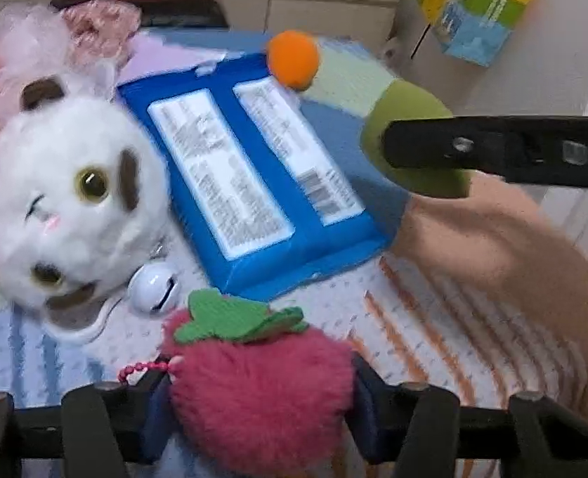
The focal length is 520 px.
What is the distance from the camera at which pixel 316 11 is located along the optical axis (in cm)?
115.9

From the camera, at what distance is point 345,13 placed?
3.900 ft

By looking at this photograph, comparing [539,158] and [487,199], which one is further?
[487,199]

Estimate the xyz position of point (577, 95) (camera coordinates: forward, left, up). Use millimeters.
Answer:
(743, -466, 232)

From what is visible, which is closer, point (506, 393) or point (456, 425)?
point (456, 425)

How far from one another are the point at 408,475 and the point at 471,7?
90.9 centimetres

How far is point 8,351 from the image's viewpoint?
16.1 centimetres

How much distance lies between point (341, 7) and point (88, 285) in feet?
3.87

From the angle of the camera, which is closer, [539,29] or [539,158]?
[539,158]

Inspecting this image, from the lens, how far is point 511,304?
9.08 inches

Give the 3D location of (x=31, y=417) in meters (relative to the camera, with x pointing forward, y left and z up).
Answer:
(0.089, 0.051, -0.035)

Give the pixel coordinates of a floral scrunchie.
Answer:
(83, 31)

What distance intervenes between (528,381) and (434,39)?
1.07m

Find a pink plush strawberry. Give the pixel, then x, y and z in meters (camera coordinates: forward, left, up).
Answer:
(262, 404), at (0.120, 0.007, -0.039)

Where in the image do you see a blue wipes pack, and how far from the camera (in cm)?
(251, 172), 22.4 cm

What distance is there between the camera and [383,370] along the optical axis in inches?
7.40

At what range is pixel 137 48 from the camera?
0.29m

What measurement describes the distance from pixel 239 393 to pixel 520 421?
65 mm

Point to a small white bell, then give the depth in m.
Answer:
(154,289), 0.180 m

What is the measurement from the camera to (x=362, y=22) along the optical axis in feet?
4.00

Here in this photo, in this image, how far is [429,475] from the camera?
2.77 inches
